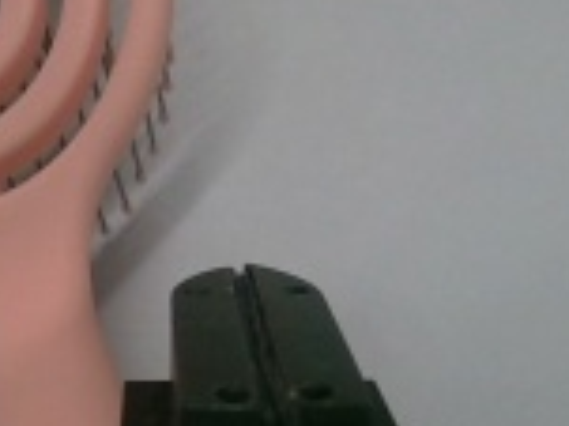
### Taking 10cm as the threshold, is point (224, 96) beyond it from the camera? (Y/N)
Y

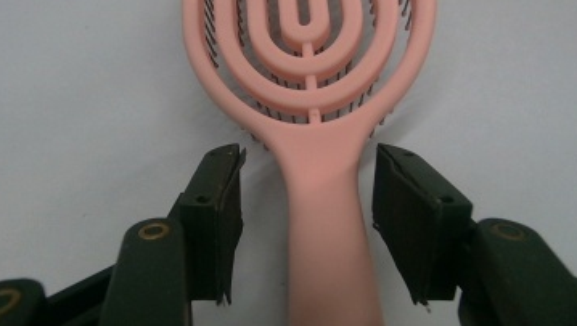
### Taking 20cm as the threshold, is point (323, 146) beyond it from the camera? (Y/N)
N

